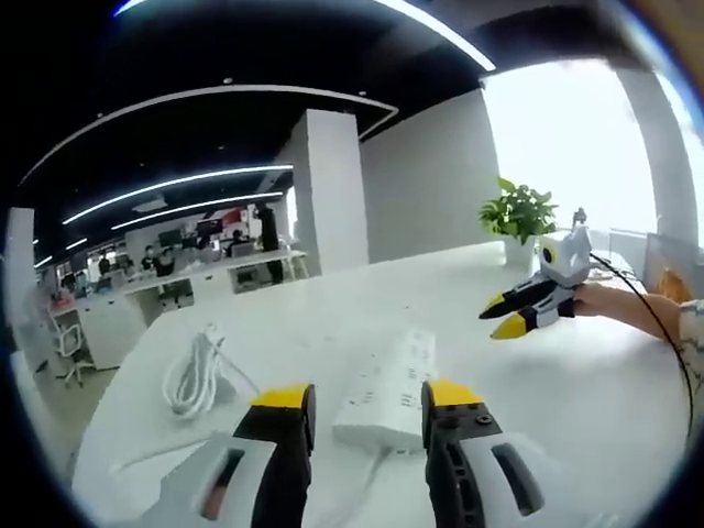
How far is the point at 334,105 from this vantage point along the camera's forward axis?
7.931ft

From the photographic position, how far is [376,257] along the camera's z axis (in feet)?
13.003

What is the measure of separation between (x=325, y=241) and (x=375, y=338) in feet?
7.861

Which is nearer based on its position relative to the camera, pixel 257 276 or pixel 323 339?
pixel 323 339

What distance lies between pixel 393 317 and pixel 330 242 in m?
2.355

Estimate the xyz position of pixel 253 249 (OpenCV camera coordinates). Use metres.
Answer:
(-1.854, -0.494, 3.638)

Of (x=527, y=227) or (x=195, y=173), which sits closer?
(x=527, y=227)

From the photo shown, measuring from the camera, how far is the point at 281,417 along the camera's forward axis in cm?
7.5

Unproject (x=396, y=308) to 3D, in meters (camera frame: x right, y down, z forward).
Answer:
(0.077, 0.069, 0.523)

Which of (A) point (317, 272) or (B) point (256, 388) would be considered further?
(A) point (317, 272)

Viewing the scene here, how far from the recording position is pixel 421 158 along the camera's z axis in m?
2.744

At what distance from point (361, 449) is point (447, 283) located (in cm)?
58.0

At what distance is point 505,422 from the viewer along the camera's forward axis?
6.55 inches

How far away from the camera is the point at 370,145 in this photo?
3.470m

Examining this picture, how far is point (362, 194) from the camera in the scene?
2871mm

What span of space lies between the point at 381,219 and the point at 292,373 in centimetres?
355.6

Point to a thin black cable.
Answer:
(666, 331)

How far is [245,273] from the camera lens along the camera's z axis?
330.8cm
